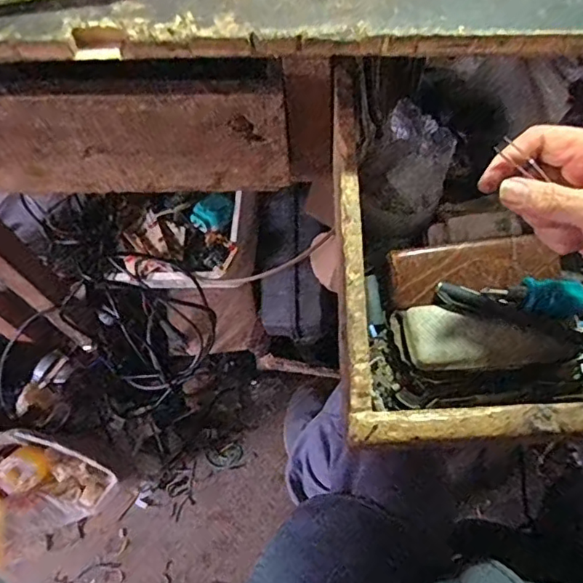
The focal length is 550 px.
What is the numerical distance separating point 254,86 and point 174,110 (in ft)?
0.220

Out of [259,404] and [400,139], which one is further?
[259,404]

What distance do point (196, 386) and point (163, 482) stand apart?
7.06 inches

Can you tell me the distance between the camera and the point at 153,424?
1017 mm

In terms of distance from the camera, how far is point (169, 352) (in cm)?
92.3

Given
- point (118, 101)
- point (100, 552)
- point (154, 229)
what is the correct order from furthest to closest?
1. point (100, 552)
2. point (154, 229)
3. point (118, 101)

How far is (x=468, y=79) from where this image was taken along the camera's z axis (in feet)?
1.518

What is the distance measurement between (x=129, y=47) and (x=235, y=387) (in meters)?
0.762

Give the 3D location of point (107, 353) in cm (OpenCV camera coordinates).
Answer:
(-32.9, 11.1, 100.8)

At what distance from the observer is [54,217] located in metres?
0.897

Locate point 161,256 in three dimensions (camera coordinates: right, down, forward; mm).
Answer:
(-201, -54, 870)

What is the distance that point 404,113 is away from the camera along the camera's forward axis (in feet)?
1.455

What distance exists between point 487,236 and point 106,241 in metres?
0.632

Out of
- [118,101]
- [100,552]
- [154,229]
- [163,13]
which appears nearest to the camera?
[163,13]

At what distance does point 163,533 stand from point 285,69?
83.3 cm

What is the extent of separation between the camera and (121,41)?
371 mm

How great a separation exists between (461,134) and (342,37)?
0.556ft

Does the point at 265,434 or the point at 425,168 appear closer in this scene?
the point at 425,168

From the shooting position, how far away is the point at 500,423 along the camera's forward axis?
1.146ft

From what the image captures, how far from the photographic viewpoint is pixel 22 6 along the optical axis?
371 mm

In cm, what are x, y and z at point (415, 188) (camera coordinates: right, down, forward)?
(10.6, -8.8, 46.1)

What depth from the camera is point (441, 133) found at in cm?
44.5

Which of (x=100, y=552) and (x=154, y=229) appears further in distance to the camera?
(x=100, y=552)
